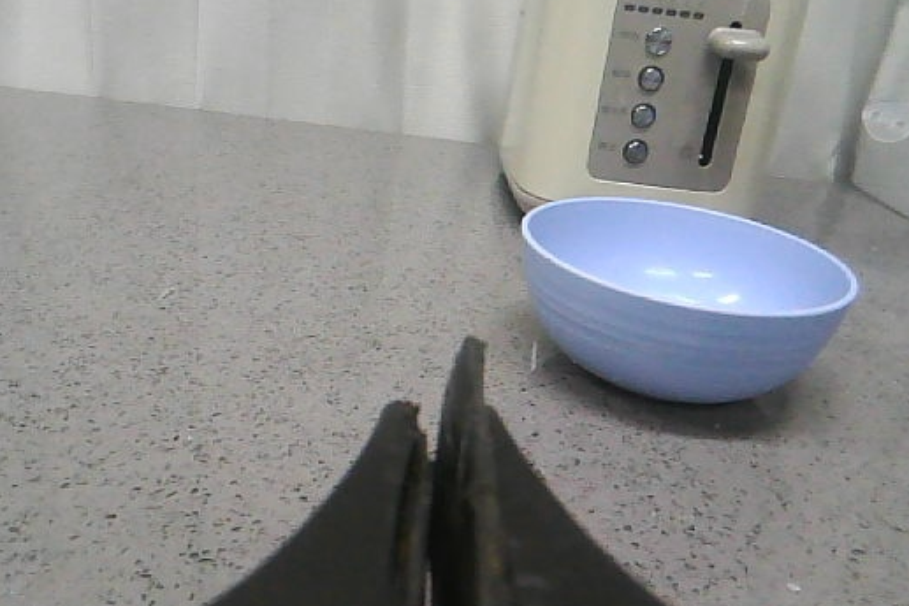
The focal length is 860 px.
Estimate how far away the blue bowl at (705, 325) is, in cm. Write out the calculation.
True span ~ 11.3 cm
Edges: (527, 272), (832, 333)
Apparent span = sqrt((832 - 527)**2 + (333 - 272)**2) = 311 px
Depth = focal length * true span / apparent span = 860 * 11.3 / 311 = 31.2 cm
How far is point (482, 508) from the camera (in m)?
0.085
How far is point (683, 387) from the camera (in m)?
0.316
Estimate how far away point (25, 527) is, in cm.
23.7
